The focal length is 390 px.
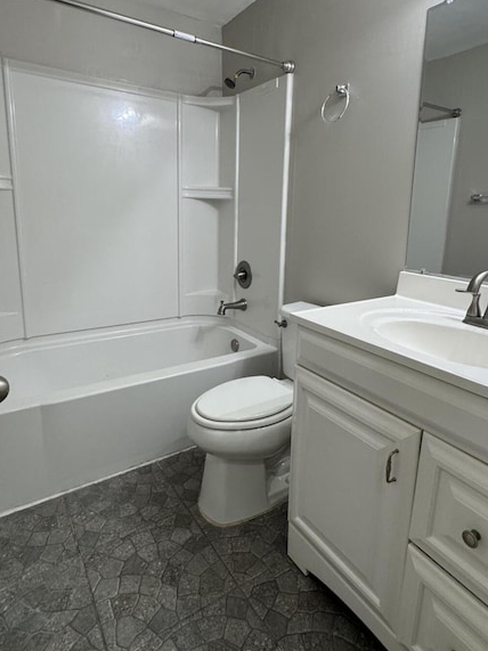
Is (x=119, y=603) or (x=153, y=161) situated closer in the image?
(x=119, y=603)

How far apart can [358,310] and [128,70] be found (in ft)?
6.50

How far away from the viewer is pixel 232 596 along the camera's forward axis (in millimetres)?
1344

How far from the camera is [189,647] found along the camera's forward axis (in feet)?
4.00

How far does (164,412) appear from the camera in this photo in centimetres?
195

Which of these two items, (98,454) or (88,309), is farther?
(88,309)

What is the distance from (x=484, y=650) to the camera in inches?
33.2

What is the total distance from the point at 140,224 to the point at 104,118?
0.63 metres

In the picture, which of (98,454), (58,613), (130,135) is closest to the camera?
(58,613)

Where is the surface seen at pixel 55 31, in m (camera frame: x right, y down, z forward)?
(-0.99, -1.55, 1.93)

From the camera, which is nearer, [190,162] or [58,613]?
[58,613]

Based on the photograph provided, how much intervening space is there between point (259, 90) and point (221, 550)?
217 cm

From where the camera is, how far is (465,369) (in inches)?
31.9

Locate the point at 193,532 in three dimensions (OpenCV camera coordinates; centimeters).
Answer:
(-18, 76, 158)

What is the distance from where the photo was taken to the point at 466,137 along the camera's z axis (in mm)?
1183

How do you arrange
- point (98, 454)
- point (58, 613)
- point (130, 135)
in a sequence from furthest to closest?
point (130, 135) → point (98, 454) → point (58, 613)

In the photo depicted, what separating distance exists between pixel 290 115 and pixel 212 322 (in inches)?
55.5

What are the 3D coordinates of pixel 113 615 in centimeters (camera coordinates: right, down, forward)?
(-38, 85, 130)

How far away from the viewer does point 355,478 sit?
109 centimetres

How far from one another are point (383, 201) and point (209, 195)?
51.0 inches

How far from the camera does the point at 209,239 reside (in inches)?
105

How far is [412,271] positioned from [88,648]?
60.5 inches

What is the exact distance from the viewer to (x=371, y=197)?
5.09ft
